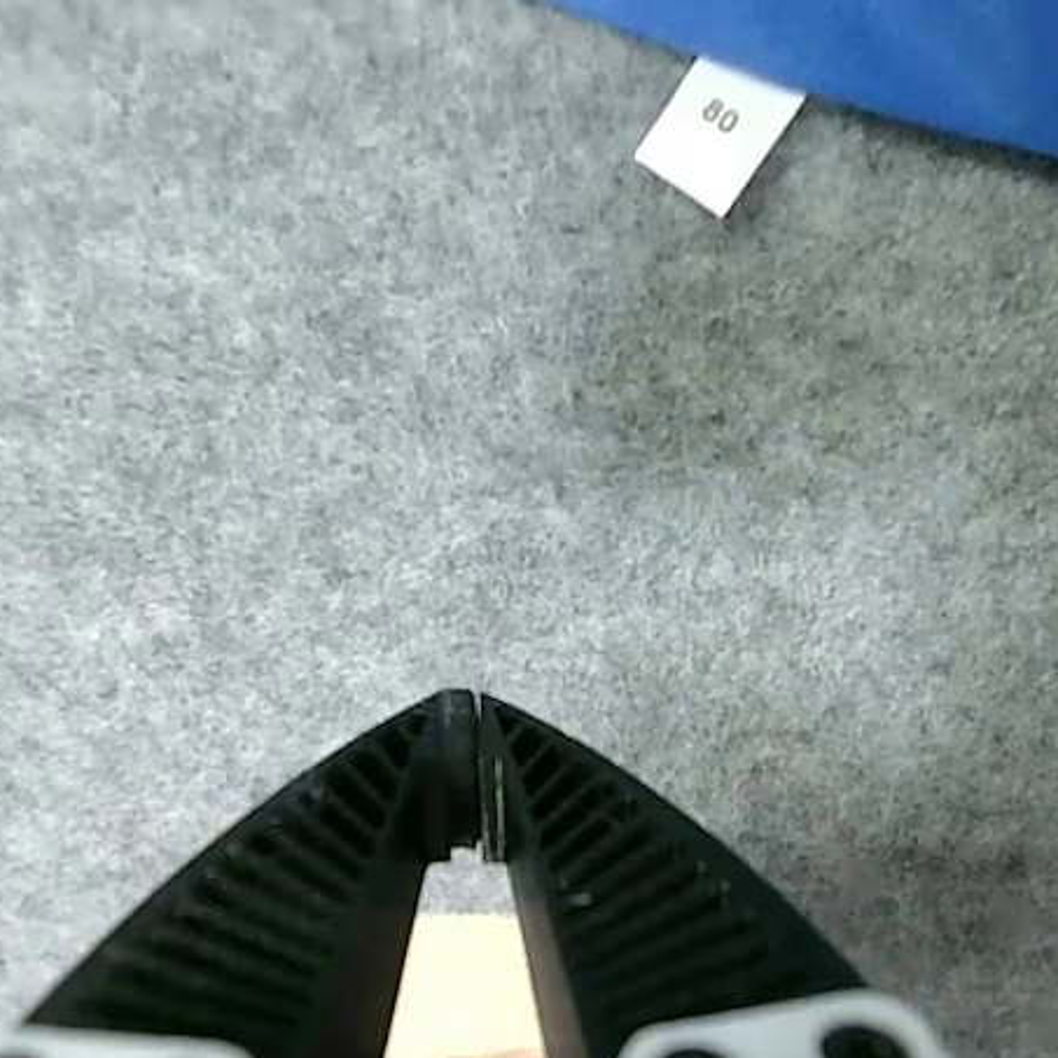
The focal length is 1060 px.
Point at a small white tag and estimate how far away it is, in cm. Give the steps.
Location: (718, 134)
Edge pixels: (672, 96), (765, 159)
Size in the image = sqrt((765 - 672)^2 + (159 - 96)^2) = 112 px
Actual size ≈ 1.4 cm
Distance = focal length * actual size / size in the image = 1060 * 1.4 / 112 = 13.2 cm
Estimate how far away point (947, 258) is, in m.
0.140
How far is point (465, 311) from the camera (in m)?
0.144
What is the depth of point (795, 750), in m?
0.165
